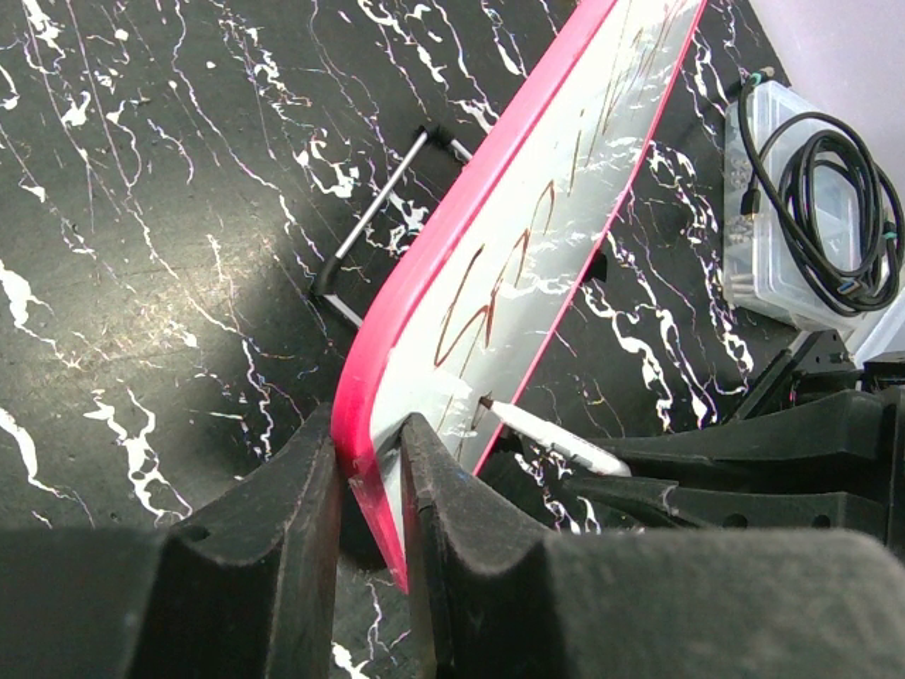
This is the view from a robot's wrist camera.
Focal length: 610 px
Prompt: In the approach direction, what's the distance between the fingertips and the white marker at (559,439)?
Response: around 5.0 centimetres

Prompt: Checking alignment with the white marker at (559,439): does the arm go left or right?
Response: right

